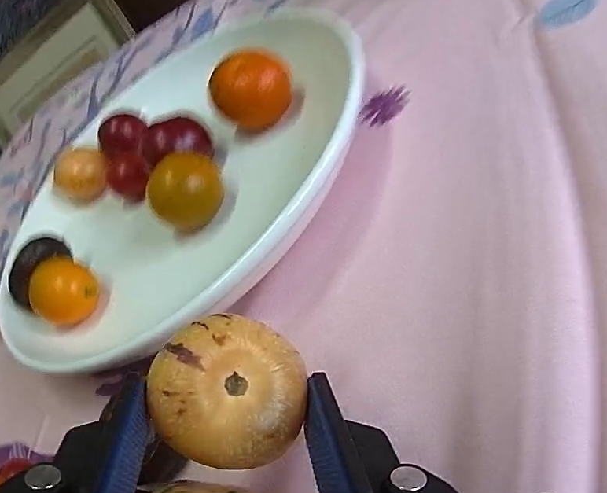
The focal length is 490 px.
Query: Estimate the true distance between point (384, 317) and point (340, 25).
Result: roughly 15.3 centimetres
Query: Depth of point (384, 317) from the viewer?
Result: roughly 16.5 centimetres
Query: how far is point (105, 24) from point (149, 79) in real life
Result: roughly 91.3 centimetres
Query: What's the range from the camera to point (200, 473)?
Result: roughly 16.0 centimetres
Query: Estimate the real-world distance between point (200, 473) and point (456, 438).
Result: roughly 9.2 centimetres
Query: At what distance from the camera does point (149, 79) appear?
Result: roughly 34.0 centimetres
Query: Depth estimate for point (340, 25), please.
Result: roughly 23.2 centimetres
